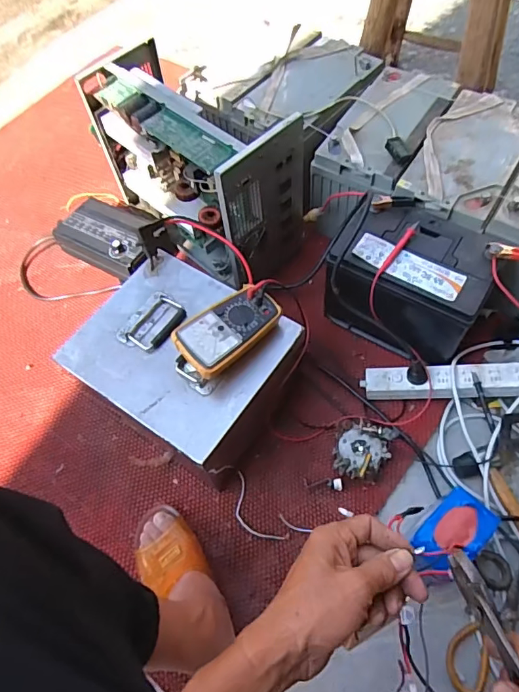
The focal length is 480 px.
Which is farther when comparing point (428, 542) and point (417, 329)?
point (417, 329)

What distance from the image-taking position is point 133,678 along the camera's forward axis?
0.413 m

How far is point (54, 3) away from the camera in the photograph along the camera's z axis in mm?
1788

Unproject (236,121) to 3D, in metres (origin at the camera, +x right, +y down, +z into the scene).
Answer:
(-0.048, -0.463, 0.987)

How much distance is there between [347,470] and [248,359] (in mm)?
247

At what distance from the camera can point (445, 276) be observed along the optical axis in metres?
0.754

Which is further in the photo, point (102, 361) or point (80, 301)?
point (80, 301)

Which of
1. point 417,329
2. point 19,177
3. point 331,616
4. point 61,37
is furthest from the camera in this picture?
point 61,37

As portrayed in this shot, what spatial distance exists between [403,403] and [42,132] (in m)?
1.192

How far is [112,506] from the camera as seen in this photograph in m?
0.805

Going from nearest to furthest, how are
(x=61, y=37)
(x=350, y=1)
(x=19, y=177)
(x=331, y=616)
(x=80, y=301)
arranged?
(x=331, y=616), (x=80, y=301), (x=19, y=177), (x=350, y=1), (x=61, y=37)

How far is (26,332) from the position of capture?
0.997 m

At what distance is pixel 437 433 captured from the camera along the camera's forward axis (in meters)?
0.827

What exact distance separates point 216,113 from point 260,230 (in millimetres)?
321

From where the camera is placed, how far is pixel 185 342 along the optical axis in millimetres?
696

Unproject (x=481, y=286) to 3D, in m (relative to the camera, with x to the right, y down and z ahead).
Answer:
(0.343, -0.091, 0.739)

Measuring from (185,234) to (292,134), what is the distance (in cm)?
34.7

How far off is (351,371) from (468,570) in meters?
0.517

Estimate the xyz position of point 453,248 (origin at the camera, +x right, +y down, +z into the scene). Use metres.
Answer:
(0.316, -0.159, 0.780)

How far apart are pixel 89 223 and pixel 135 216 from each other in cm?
10.8

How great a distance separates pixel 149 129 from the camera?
816mm

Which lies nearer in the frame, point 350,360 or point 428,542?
point 428,542

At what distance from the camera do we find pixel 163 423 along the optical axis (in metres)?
0.696
